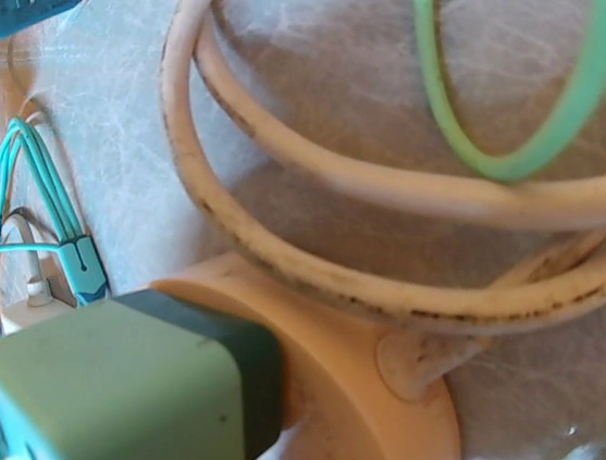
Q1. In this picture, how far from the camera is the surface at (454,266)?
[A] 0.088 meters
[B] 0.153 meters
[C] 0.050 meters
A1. A

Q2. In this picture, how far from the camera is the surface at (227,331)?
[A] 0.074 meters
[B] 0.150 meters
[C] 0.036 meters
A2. A

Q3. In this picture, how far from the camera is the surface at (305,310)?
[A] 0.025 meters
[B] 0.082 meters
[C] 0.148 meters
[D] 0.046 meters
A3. B

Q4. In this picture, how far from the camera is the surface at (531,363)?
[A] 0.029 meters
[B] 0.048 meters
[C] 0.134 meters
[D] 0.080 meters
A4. D

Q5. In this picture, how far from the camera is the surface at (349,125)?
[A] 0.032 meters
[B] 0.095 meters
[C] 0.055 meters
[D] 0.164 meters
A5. B

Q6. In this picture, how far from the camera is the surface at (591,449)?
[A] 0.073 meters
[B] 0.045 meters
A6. A

